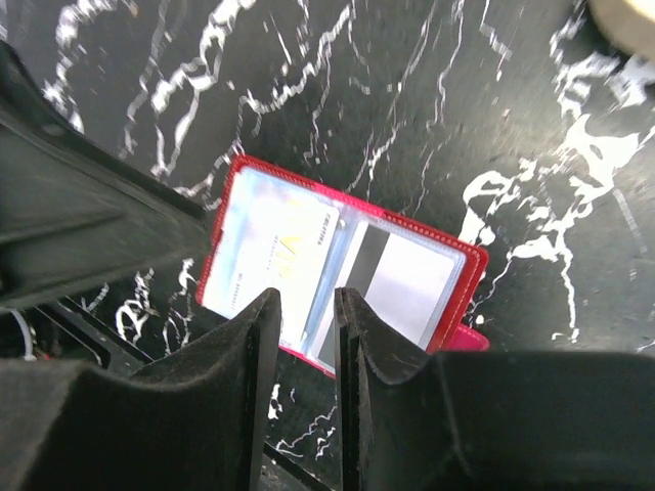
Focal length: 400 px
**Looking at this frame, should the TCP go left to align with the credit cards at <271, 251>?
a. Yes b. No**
a

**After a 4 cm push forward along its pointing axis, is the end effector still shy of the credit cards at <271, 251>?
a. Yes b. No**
a

